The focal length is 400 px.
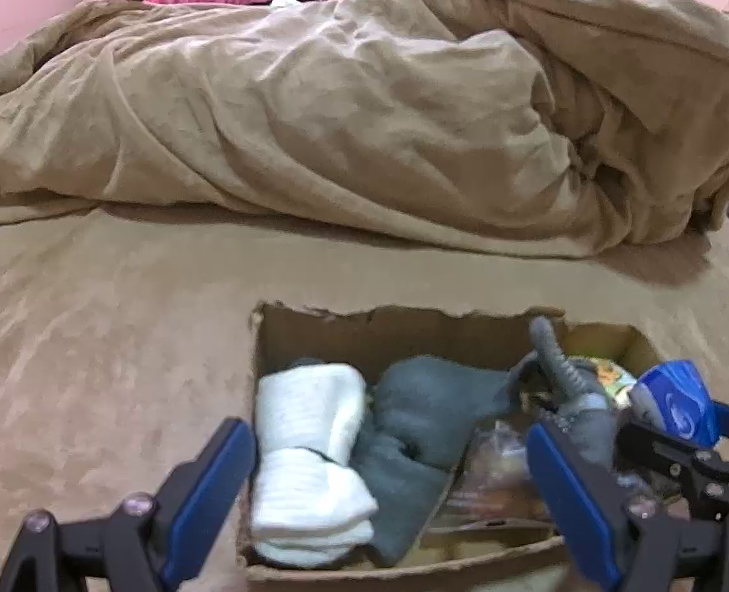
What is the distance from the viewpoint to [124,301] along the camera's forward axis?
27.8 centimetres

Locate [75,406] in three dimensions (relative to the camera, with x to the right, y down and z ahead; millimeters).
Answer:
(-191, 68, 201)

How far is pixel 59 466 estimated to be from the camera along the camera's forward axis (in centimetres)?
16.8

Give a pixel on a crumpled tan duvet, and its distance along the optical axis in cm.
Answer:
[363, 118], 32.9 cm

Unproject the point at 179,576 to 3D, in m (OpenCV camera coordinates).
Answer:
(-0.040, 0.058, 0.061)

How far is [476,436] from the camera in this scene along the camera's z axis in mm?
181

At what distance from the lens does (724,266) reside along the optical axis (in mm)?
527

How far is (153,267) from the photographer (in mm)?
312

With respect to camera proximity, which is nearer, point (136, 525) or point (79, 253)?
point (136, 525)

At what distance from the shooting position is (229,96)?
322 mm

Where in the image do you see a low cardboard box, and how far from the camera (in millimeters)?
(389,324), 206 millimeters

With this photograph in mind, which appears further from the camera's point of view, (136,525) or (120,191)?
(120,191)

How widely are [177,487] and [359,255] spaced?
294 millimetres

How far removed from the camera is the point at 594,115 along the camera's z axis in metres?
0.363

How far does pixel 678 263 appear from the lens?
48.0 centimetres

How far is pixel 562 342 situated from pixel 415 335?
99mm

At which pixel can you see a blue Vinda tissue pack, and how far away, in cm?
(679, 401), 15.1 cm

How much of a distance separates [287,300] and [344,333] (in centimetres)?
11.2

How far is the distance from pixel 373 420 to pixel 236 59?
35.7cm

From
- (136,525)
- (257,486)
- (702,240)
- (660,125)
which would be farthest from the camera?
(702,240)
